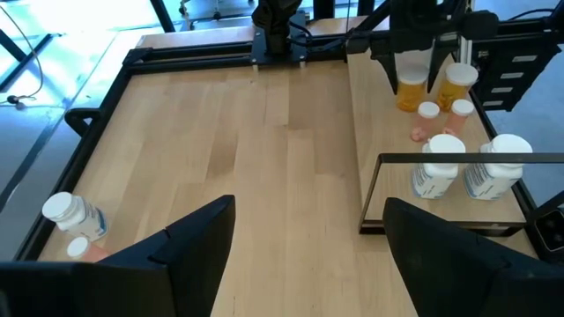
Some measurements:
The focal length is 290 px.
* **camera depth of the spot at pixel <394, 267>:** 37.8 centimeters
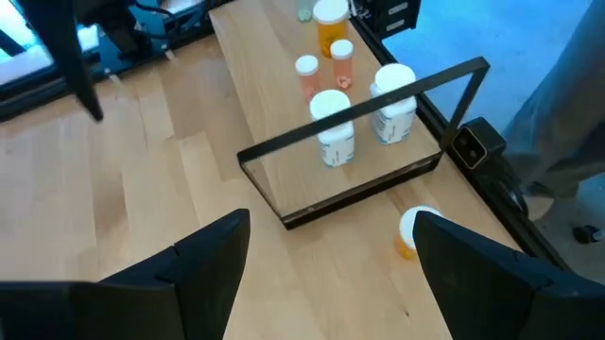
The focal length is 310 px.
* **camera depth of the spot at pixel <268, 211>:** 39.7 centimeters
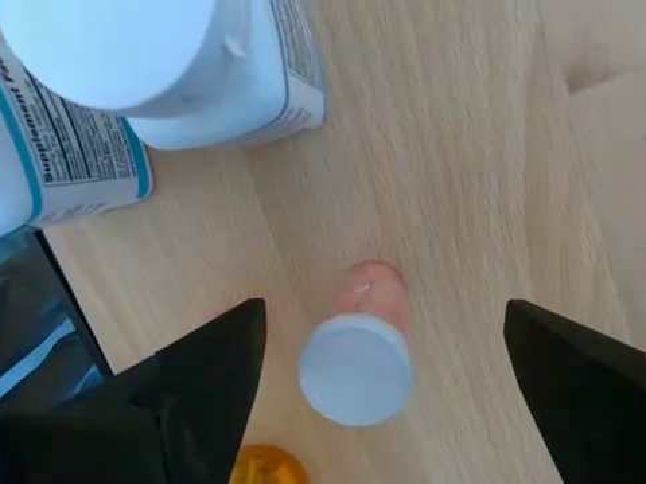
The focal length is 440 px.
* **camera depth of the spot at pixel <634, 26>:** 16.2 centimeters
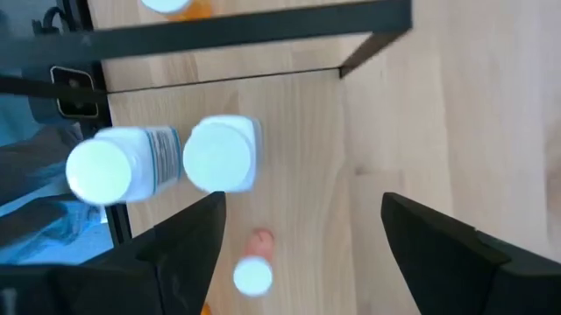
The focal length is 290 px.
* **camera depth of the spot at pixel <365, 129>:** 28.4 centimeters
